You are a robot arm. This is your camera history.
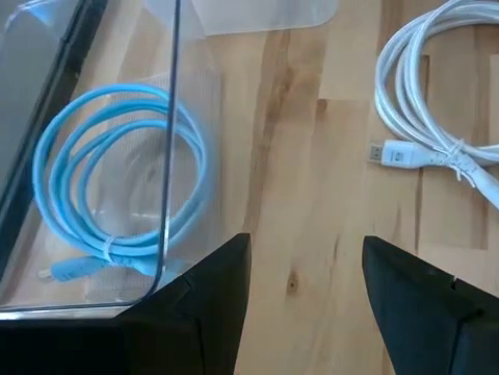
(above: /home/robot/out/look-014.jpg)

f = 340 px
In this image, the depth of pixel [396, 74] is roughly 26.3 centimetres.
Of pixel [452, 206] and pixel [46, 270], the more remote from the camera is pixel [46, 270].
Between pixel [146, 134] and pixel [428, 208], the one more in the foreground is pixel [428, 208].
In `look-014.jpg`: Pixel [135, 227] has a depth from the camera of 30.4 centimetres.
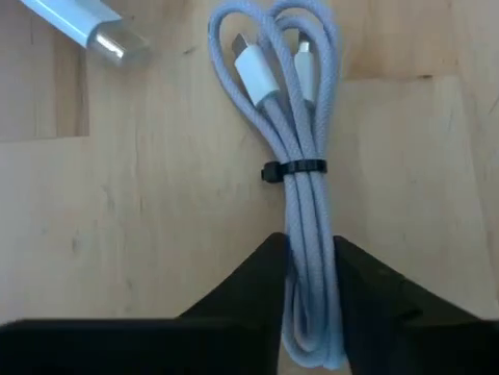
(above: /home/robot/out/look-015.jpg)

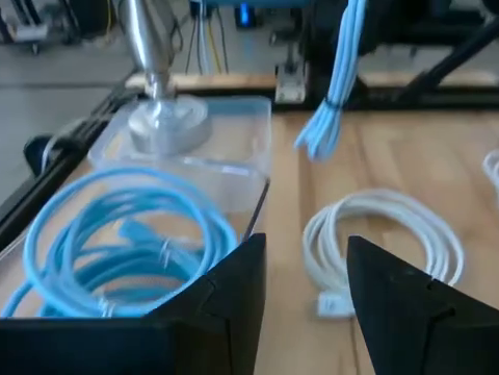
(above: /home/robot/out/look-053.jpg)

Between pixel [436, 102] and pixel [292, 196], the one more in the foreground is pixel [292, 196].
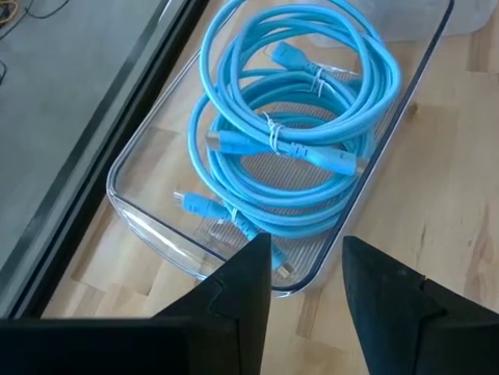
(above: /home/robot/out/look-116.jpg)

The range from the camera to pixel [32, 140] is 190.7 centimetres.
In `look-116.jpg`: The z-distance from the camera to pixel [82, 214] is 35.0 centimetres.
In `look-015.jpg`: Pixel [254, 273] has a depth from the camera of 7.8 centimetres.
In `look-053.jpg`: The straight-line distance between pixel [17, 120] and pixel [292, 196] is 307.1 centimetres.
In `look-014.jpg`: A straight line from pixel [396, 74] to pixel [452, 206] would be 11.4 centimetres long.
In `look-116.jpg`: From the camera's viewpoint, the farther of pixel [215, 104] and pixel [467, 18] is pixel [467, 18].
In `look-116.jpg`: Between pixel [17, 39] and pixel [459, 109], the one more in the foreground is pixel [459, 109].
